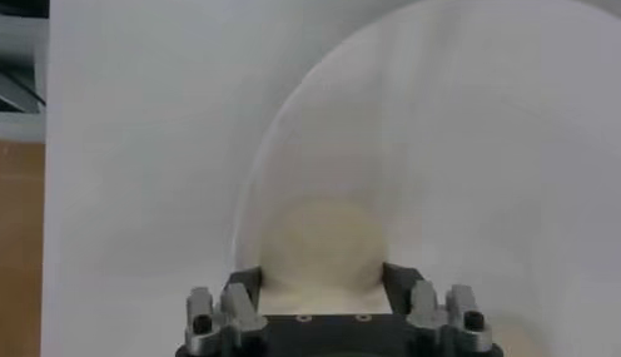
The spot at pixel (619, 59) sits 25 centimeters from the camera.
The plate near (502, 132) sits 26 centimeters from the camera.
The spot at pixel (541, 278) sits 27 centimeters from the camera.
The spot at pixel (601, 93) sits 26 centimeters from the camera.
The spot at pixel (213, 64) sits 25 centimeters from the camera.
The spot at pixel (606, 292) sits 28 centimeters from the camera.
